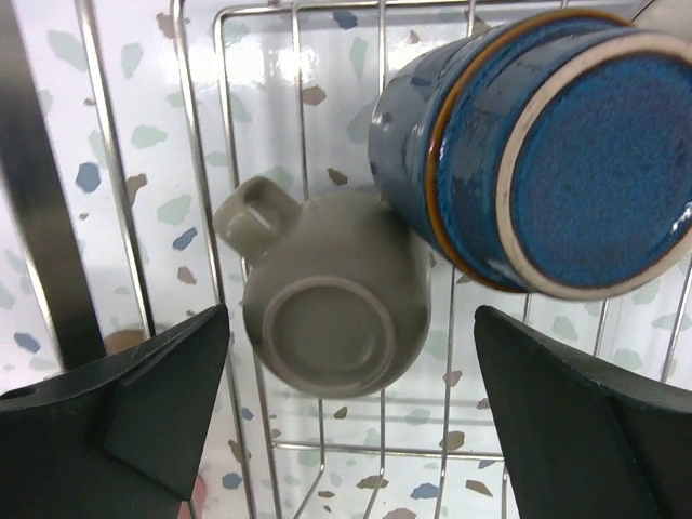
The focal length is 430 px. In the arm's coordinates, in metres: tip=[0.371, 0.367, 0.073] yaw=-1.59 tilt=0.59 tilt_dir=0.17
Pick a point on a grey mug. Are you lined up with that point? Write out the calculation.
Grey mug: at (325, 318)
Where the gripper would land: (350, 317)
Offset right in the picture ≈ -0.003 m
Offset up in the picture ≈ 0.011 m
Picture right, in the arm's axes = (cos(yaw), sin(yaw)) = (cos(-1.59), sin(-1.59)) = (-0.019, -1.000)
Picture up, in the arm's axes = (-sin(yaw), cos(yaw)) = (1.000, -0.019)
Move = offset right × picture right + offset up × picture up = -0.003 × (-0.019, -1.000) + 0.011 × (1.000, -0.019) = (0.011, 0.003) m
Goal = tip + move = (0.371, 0.367) + (0.011, 0.003) = (0.382, 0.370) m
Distance to move = √(0.011² + 0.003²) = 0.011 m
Lined up (within 0.02 m)? 0.011 < 0.02, so yes
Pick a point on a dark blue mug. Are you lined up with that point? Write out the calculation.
Dark blue mug: at (541, 151)
Where the gripper would land: (350, 317)
Offset right in the picture ≈ 0.043 m
Offset up in the picture ≈ 0.058 m
Picture right, in the arm's axes = (cos(yaw), sin(yaw)) = (cos(-1.59), sin(-1.59)) = (-0.019, -1.000)
Picture up, in the arm's axes = (-sin(yaw), cos(yaw)) = (1.000, -0.019)
Move = offset right × picture right + offset up × picture up = 0.043 × (-0.019, -1.000) + 0.058 × (1.000, -0.019) = (0.057, -0.044) m
Goal = tip + move = (0.371, 0.367) + (0.057, -0.044) = (0.428, 0.323) m
Distance to move = √(0.057² + (-0.044)²) = 0.072 m
Lined up (within 0.02 m)? 0.072 ≥ 0.02, so no
